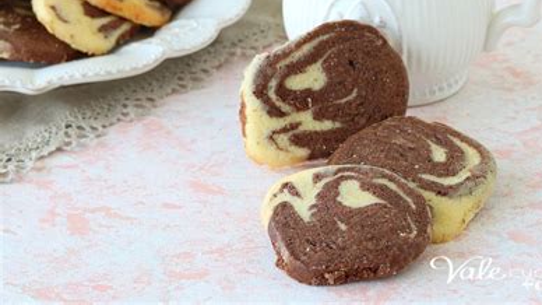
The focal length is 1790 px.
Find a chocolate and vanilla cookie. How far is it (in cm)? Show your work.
Location: (345, 224)
Endpoints: (263, 223), (429, 224)
Size in the image = sqrt((429 - 263)^2 + (224 - 223)^2) = 166 px
Real size: about 5.8 cm
Distance from the camera = focal length * real size / size in the image = 1790 * 5.8 / 166 = 62.5 cm
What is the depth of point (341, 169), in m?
0.655
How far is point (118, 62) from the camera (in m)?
0.741
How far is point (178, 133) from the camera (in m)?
0.725
